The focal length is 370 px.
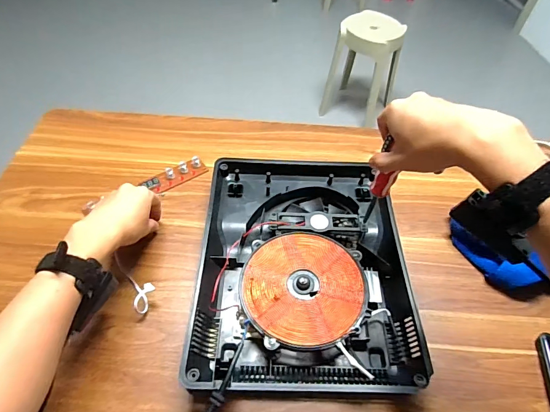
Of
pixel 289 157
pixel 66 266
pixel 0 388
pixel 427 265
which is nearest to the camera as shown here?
pixel 0 388

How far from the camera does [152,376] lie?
0.442 meters

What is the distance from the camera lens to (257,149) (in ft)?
2.324

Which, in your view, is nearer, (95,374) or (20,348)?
(20,348)

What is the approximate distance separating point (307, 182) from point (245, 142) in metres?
0.185

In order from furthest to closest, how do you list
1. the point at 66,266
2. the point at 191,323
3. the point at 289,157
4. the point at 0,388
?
the point at 289,157, the point at 191,323, the point at 66,266, the point at 0,388

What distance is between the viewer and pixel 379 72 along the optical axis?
1.673m

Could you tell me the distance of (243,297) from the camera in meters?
0.455

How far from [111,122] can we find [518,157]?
70.7 centimetres

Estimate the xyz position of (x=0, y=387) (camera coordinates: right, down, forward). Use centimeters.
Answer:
(-21.3, 14.1, 28.5)

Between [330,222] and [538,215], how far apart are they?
28.7 centimetres

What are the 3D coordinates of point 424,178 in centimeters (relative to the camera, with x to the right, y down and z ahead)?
(26.7, -4.9, 65.8)

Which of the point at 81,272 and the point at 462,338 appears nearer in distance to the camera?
the point at 81,272

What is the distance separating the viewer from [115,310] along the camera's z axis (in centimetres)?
49.3

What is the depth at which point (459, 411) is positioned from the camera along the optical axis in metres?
0.442

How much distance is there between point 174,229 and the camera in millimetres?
571

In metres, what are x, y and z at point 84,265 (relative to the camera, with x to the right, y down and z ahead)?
(-0.196, 0.061, 0.378)

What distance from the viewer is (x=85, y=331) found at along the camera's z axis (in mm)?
472

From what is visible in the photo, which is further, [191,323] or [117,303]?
[117,303]

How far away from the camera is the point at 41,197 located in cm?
60.8

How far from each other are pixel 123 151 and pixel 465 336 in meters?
0.637

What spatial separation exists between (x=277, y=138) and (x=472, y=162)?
1.523 ft

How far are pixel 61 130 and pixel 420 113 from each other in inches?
26.05
